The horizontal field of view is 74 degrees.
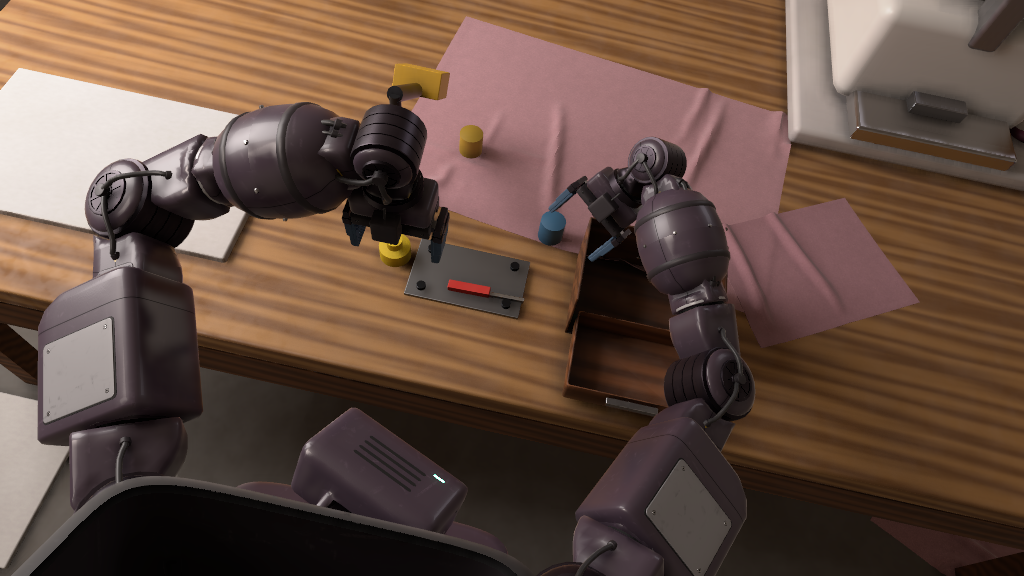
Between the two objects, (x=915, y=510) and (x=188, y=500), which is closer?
(x=188, y=500)

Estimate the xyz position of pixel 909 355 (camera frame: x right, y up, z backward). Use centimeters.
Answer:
(77.1, -13.1, -133.1)

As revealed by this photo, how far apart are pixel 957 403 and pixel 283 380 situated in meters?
1.280

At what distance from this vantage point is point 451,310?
4.218 ft

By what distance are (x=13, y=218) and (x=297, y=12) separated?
0.773 metres

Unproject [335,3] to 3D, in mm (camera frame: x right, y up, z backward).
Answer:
(-434, 700, -1689)

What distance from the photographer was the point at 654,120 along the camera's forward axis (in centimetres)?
158.7

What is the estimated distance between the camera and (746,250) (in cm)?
142.0

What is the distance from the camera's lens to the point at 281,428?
1868 millimetres

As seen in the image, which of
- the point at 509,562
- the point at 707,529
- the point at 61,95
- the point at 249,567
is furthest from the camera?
the point at 61,95

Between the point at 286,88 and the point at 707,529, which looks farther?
the point at 286,88

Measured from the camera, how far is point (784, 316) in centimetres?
134.8

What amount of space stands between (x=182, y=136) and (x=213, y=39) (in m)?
0.313

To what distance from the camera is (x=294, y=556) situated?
0.555 meters

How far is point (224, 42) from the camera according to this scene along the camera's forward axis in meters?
1.585

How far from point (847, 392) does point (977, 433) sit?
242 millimetres

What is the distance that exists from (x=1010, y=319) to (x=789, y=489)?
1.944 ft

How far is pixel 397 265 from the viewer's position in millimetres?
1318

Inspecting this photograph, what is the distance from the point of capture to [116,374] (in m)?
0.714

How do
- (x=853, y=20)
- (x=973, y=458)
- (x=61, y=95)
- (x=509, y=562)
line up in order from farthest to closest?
(x=853, y=20) → (x=61, y=95) → (x=973, y=458) → (x=509, y=562)

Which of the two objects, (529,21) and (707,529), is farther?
(529,21)

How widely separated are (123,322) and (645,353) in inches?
33.70

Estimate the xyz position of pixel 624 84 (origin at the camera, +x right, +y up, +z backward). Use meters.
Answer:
(0.269, 0.486, -1.639)
